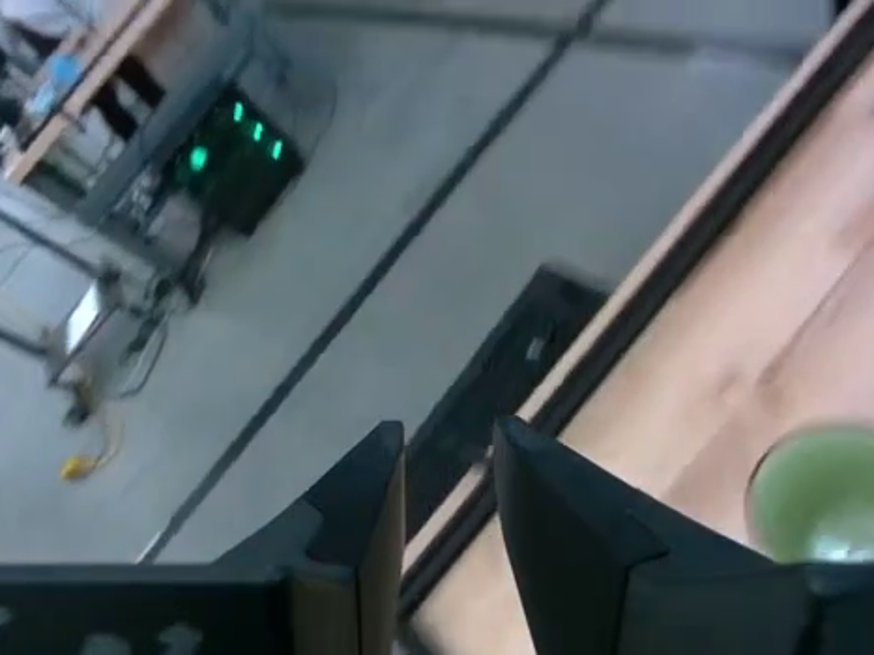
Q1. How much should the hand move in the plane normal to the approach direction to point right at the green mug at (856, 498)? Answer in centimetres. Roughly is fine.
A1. 24 centimetres right and 14 centimetres down

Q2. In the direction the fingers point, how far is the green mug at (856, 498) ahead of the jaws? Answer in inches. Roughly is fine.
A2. 7 inches

